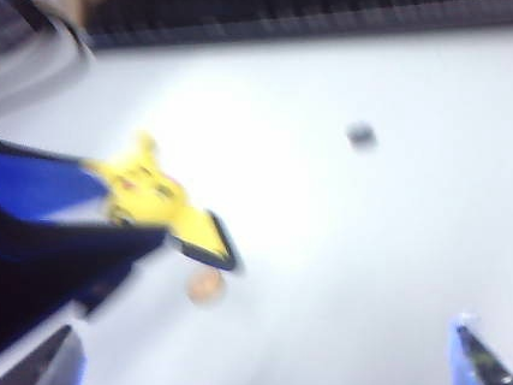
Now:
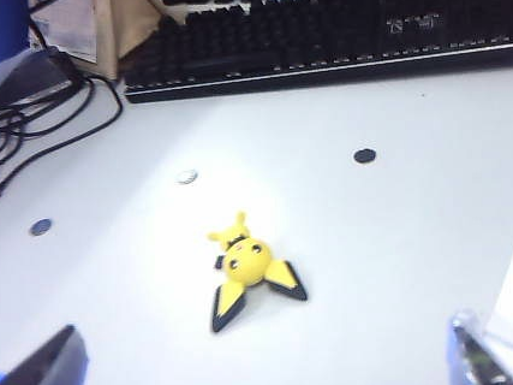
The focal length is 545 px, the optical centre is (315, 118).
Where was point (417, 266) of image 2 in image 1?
[416, 295]
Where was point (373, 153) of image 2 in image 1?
[370, 132]
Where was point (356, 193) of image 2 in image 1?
[345, 184]
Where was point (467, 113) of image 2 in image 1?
[495, 85]
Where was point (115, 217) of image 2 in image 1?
hidden
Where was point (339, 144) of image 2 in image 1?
[330, 118]
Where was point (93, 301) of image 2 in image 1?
hidden
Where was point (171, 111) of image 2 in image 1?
[138, 64]
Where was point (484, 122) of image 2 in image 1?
out of view
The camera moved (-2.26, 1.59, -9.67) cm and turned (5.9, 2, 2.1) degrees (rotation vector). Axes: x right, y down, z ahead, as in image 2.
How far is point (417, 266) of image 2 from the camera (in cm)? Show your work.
Same point in image 1: (416, 295)
Lens distortion: small
Without the rotation = (416, 295) rotated by (-5.9, -2, -2.1) degrees = (408, 354)
Shift in y = 354 - 266 = 88 px
Pixels from centre = 354 - 118 = 236 px
Depth = (focal length * move down - pixels from centre * move ahead) / shift = (545 * 1.59 - 236 * (-9.67)) / 88 = (866.55 - (-2282.12)) / 88 = 3148.67 / 88 = 35.8 cm
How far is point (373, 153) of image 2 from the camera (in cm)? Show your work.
Same point in image 1: (370, 132)
Lens distortion: small
Without the rotation = (370, 132) rotated by (-5.9, -2, -2.1) degrees = (353, 187)
Shift in y = 187 - 153 = 34 px
Pixels from centre = 187 - 118 = 69 px
Depth = (focal length * move down - pixels from centre * move ahead) / shift = (545 * 1.59 - 69 * (-9.67)) / 34 = (866.55 - (-667.23)) / 34 = 1533.78 / 34 = 45.1 cm
